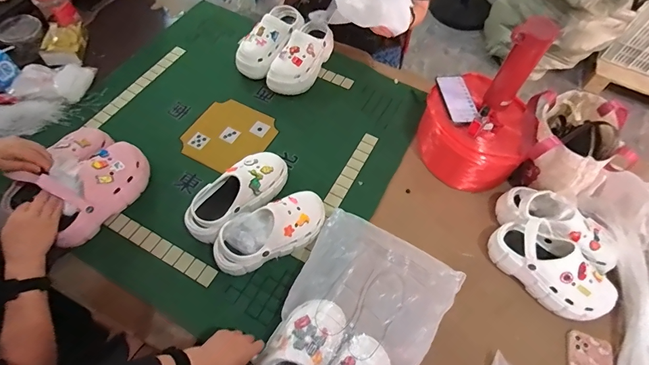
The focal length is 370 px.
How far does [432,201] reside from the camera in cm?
87.9

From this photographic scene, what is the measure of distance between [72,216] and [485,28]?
2.084 m

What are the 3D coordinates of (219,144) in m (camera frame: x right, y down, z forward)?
(-0.265, -0.096, 0.927)

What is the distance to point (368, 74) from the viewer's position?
3.492 feet

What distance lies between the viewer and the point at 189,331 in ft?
2.355

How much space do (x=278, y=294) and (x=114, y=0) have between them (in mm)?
1047

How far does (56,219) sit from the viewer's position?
2.197 feet

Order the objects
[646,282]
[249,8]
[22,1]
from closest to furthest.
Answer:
[646,282], [22,1], [249,8]

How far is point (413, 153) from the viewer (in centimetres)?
91.3

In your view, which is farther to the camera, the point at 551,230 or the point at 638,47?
the point at 638,47

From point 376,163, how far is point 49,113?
816mm

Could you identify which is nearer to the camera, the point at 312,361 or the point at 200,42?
the point at 312,361

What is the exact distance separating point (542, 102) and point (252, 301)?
767 mm

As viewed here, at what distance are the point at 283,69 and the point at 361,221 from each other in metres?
0.469

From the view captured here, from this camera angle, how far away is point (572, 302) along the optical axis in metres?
0.709

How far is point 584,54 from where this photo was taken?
1755 mm

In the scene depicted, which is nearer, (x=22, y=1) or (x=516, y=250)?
(x=516, y=250)

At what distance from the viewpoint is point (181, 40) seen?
109.1 cm

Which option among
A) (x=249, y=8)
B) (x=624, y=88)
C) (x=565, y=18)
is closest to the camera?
(x=249, y=8)

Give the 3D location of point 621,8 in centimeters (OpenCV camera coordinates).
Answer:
(126.5, -74.0, 156.4)

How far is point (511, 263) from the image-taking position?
0.760 meters

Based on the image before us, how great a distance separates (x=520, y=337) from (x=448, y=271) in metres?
0.213

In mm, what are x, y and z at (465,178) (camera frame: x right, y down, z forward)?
(351, -11, 913)
